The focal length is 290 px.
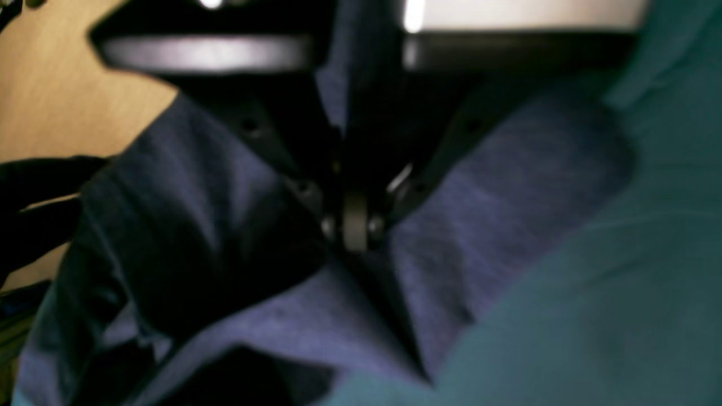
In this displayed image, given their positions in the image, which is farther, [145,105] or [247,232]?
[145,105]

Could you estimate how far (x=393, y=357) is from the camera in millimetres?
123

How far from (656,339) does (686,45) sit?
0.481 feet

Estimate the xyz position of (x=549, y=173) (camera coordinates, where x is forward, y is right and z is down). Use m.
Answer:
(0.104, 0.065, -0.010)

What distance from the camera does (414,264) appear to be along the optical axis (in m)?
0.13

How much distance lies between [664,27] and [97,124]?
149.4 cm

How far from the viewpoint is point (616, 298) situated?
15.7 centimetres

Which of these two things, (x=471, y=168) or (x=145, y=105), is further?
(x=145, y=105)

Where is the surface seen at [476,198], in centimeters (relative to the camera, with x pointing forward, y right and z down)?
(11.6, 4.6, -0.1)

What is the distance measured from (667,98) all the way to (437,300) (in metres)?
0.14

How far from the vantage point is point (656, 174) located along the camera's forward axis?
142 millimetres

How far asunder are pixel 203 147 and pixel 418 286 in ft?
0.41

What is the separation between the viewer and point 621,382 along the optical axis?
16.3cm

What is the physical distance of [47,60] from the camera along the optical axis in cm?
110.6

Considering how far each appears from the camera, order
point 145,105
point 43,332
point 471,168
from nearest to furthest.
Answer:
point 471,168
point 43,332
point 145,105

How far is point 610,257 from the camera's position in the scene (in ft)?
0.51

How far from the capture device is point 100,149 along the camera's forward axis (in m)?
1.14

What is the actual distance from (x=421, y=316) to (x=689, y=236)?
0.461ft

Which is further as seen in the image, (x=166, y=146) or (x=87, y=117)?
(x=87, y=117)

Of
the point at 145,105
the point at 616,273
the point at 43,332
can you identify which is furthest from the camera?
the point at 145,105

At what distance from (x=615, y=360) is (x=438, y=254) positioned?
126 mm

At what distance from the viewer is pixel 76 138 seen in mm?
1145

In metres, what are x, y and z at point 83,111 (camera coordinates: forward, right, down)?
(1.117, -1.022, -0.334)
